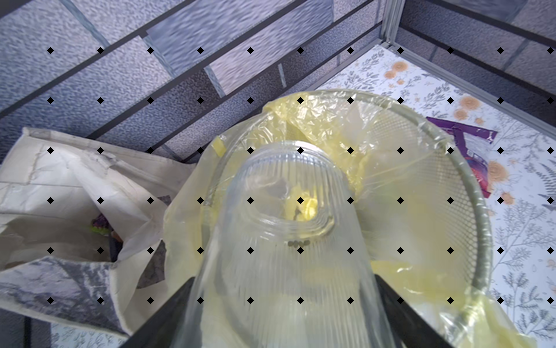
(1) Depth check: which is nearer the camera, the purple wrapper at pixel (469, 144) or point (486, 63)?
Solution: The purple wrapper at pixel (469, 144)
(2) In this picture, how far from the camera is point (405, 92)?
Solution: 52.4 centimetres
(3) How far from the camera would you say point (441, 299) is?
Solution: 12.9 centimetres
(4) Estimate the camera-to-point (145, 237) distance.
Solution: 29.8 centimetres
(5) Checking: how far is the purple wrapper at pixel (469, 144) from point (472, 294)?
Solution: 39.6 centimetres
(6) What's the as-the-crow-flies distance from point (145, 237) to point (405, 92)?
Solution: 65.7 centimetres
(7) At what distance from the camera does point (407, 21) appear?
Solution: 60.4 centimetres
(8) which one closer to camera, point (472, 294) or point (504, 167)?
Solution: Point (472, 294)
